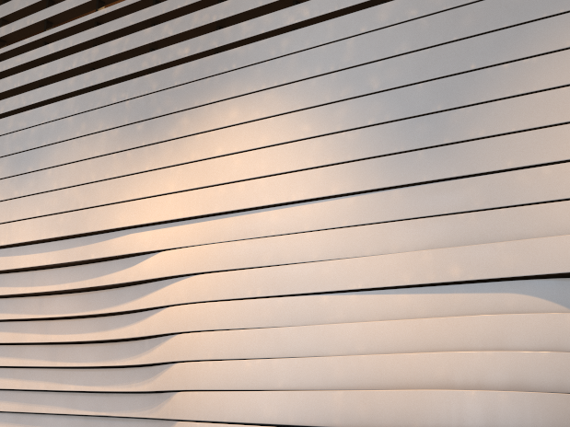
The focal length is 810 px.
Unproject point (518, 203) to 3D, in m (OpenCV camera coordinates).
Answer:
(1.10, -0.04, 3.93)

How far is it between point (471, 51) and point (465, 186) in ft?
2.27

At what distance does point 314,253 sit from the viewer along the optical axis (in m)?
4.51

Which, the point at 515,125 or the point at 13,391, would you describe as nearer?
the point at 515,125

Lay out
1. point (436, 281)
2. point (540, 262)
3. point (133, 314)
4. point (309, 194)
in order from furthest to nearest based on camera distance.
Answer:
point (133, 314) → point (309, 194) → point (436, 281) → point (540, 262)

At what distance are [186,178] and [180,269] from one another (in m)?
0.58

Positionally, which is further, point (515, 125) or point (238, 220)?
point (238, 220)

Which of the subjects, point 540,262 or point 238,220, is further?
point 238,220

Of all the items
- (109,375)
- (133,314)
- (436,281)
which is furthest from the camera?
(109,375)

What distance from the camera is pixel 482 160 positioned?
4.08 metres

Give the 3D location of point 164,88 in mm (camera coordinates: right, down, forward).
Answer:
(-799, -815, 5476)

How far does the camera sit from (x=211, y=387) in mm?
4626

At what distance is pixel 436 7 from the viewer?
4.43m

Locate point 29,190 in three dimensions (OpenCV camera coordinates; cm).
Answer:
(-192, -18, 608)

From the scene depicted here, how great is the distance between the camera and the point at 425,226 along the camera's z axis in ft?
13.7

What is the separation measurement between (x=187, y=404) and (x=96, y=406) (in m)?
1.54

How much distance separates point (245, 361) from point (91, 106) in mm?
2407

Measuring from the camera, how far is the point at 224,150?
199 inches

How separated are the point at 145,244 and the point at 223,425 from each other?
1.51 m

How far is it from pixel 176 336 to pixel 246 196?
986 mm

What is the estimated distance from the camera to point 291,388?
4.17m

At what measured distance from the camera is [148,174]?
212 inches

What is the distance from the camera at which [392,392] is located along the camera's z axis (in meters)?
3.40
